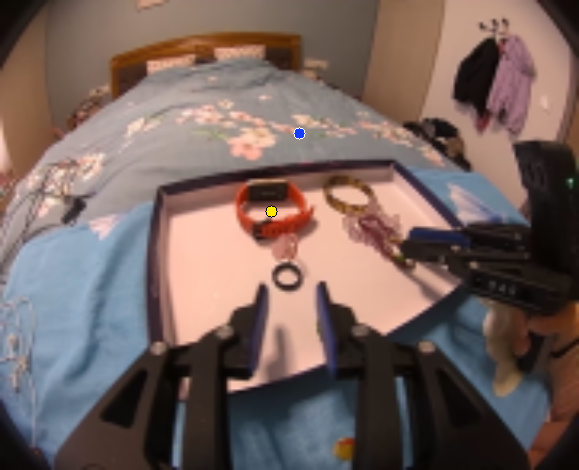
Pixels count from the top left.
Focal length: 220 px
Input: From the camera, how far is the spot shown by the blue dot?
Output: approximately 582 millimeters
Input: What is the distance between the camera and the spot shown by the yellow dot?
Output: approximately 218 millimeters
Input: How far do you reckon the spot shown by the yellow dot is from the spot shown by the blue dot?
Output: approximately 449 millimeters
